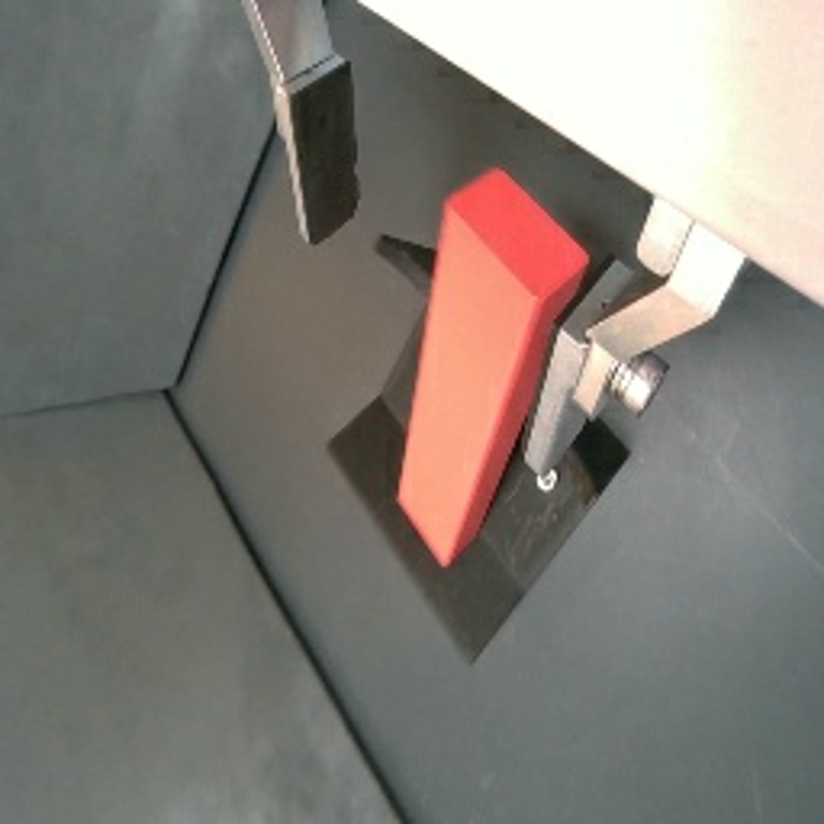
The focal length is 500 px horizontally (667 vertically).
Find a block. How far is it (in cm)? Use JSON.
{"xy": [503, 271], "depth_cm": 14.8}
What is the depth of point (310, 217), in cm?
15.9
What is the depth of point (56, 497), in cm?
39.2
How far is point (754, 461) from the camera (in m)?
0.214
